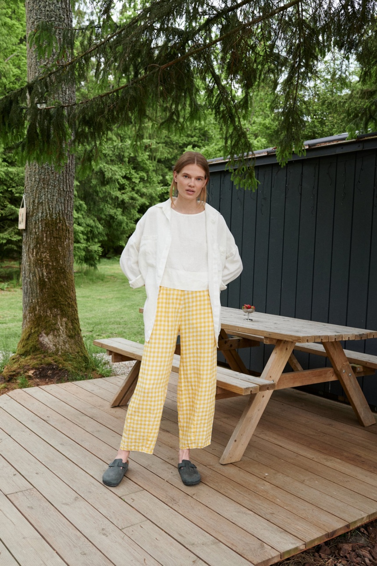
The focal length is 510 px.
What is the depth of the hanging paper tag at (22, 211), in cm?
500.8
